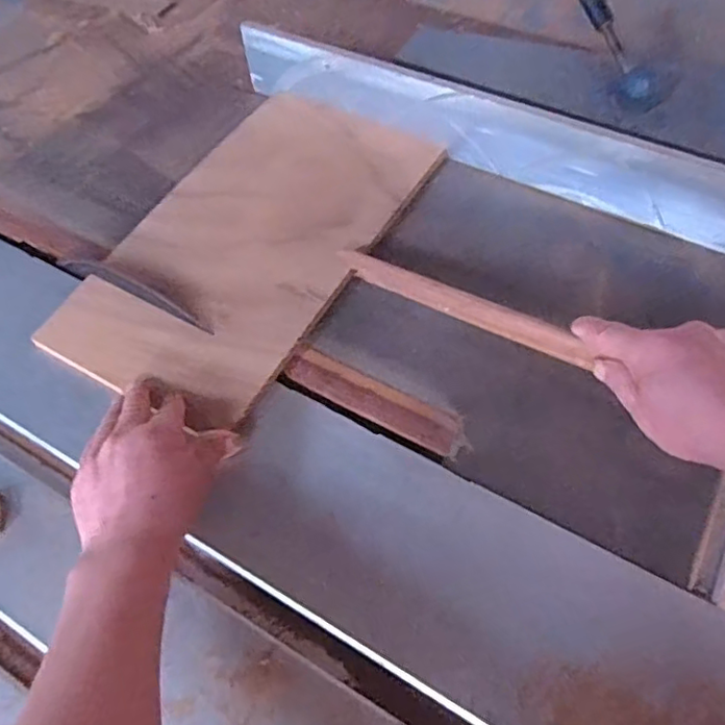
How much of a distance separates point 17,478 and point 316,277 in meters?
0.292

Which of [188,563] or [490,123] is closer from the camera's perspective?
[188,563]

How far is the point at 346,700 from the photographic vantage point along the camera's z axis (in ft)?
1.327

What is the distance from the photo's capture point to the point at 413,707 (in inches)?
15.75

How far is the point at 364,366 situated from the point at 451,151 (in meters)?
0.265

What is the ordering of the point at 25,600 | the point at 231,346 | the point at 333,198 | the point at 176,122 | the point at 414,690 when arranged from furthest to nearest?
the point at 176,122, the point at 333,198, the point at 231,346, the point at 25,600, the point at 414,690

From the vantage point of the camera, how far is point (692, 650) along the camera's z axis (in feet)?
1.329

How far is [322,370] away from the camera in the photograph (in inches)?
21.00

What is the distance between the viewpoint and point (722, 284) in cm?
56.5

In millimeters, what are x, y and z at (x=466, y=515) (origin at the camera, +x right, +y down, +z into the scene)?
(75, 111, 462)

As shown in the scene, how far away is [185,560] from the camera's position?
0.465 m

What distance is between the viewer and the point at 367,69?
63.8 centimetres

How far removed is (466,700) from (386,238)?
1.279 feet

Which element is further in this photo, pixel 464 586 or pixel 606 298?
pixel 606 298

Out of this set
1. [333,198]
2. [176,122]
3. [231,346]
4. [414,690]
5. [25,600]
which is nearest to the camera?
[414,690]

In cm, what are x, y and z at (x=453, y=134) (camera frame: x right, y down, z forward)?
(9.3, -23.1, 64.8)

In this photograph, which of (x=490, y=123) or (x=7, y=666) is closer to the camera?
(x=7, y=666)

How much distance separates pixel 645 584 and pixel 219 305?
39.3 cm

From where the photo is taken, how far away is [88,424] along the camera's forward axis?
523 mm

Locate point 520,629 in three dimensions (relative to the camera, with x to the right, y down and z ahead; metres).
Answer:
(0.104, 0.175, 0.418)

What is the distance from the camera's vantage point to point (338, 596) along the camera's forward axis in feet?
1.452

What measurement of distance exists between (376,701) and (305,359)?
0.262 meters

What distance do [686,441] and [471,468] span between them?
0.167 meters
